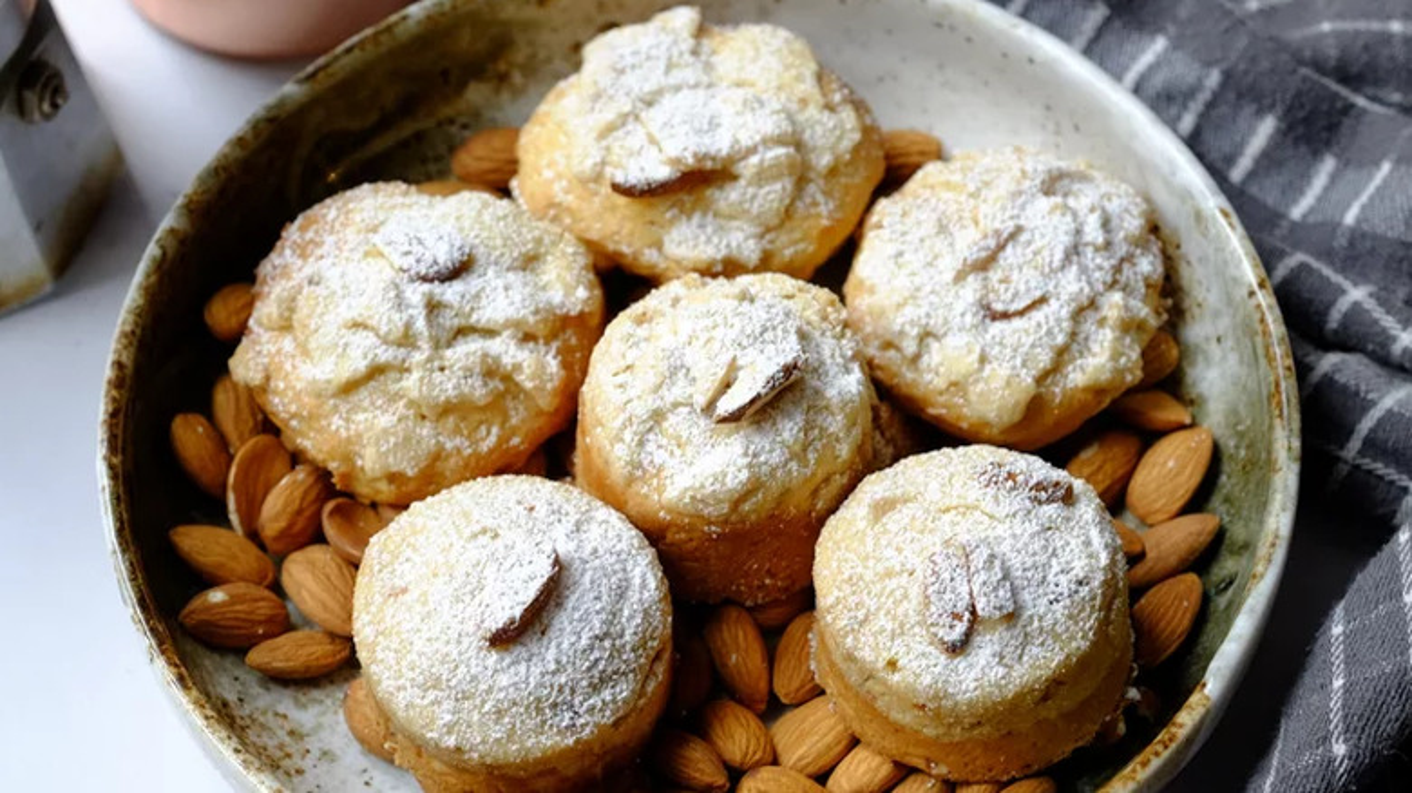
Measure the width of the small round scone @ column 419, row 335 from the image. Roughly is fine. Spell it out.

Seven centimetres.

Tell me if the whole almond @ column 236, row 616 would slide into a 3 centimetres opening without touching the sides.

Yes.

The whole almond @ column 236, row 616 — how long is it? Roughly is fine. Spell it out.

Two centimetres.

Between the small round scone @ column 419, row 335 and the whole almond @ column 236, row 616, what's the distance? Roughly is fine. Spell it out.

Seven centimetres.

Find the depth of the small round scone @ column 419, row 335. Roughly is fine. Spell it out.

Forty-six centimetres.

